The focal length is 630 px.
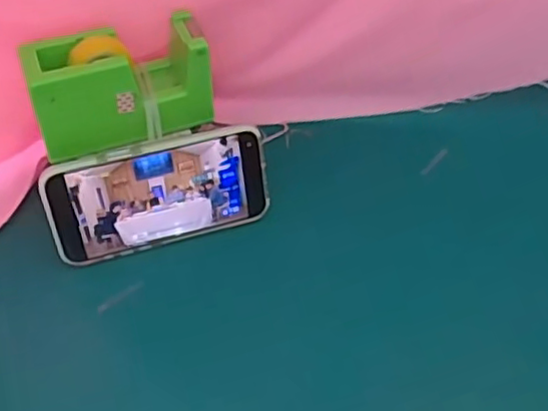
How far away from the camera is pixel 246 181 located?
19.10 inches

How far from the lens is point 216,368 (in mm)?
515

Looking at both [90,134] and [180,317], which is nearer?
[90,134]

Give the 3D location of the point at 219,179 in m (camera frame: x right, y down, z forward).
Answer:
(-0.041, -0.019, 0.477)

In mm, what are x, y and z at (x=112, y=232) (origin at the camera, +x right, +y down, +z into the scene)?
(-120, 20, 466)

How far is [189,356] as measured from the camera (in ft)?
1.673

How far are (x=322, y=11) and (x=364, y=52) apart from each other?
0.050 meters

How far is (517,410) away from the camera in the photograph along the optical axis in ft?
1.517

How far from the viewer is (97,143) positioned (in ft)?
1.527

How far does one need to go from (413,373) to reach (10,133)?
0.370 m

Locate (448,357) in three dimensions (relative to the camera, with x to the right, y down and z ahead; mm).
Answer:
(136, 119, 496)

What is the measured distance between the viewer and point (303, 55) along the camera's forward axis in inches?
20.94

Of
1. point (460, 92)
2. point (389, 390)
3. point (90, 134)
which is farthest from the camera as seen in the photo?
point (460, 92)

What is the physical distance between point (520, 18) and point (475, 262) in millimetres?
224

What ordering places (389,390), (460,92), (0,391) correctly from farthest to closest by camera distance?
(460,92) > (389,390) > (0,391)

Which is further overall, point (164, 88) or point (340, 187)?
point (340, 187)

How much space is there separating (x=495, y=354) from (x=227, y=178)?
0.789 ft

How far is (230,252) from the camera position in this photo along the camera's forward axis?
0.536 m

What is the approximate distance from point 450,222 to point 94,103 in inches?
11.55

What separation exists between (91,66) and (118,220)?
0.111 metres

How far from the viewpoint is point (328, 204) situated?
1.791ft

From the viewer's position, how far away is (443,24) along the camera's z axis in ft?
1.747
